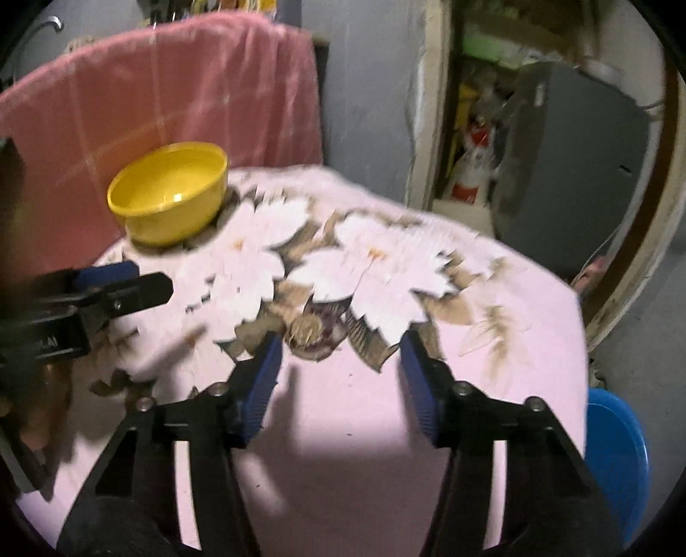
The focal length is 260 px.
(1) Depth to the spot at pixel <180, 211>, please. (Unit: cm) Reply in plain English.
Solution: The depth of the spot at pixel <180, 211> is 19.6 centimetres.
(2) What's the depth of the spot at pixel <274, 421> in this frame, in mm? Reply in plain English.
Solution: In this image, the depth of the spot at pixel <274, 421> is roughly 121 millimetres.
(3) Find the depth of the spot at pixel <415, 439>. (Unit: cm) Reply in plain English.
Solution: The camera is separated from the spot at pixel <415, 439> by 10.6 centimetres.
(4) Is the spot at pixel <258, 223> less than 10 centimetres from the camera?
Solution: No.
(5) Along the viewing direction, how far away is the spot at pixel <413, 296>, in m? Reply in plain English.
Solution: The camera is separated from the spot at pixel <413, 296> by 0.160 metres.
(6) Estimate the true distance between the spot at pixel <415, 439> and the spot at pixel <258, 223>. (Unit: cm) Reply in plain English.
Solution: The direct distance between the spot at pixel <415, 439> and the spot at pixel <258, 223> works out to 21.2 centimetres.
